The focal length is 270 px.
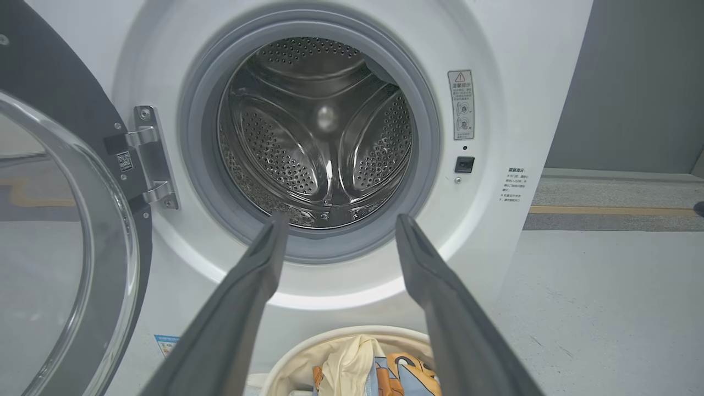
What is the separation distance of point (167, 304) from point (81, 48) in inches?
15.90

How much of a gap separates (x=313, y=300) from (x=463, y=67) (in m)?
0.427

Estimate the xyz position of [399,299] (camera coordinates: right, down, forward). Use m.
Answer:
(0.079, 0.151, 0.465)

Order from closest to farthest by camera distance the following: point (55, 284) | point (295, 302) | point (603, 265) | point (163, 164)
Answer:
point (55, 284), point (163, 164), point (295, 302), point (603, 265)

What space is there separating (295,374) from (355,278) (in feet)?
0.621

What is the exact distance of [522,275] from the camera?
0.973 m

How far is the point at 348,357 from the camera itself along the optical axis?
39.1cm

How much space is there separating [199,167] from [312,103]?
0.430 meters

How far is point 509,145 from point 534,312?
0.713 metres

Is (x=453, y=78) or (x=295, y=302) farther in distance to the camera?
(x=295, y=302)

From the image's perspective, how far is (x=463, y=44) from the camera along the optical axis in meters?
0.311

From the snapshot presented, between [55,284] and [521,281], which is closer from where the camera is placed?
[55,284]

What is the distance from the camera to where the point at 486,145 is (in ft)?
1.194

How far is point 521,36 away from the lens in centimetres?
29.1

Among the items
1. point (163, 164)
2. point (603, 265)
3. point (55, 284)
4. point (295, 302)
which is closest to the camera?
point (55, 284)

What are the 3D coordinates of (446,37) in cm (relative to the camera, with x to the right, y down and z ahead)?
(10.9, -20.5, 31.0)

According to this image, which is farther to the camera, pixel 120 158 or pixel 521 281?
pixel 521 281

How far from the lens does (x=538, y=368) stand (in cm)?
64.5

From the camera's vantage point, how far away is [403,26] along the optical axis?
12.00 inches

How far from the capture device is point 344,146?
2.541 feet

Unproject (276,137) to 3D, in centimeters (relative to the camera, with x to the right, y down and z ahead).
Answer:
(-22.3, -21.7, 77.5)

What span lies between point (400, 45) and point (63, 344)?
19.18 inches

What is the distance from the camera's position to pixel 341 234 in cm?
46.6
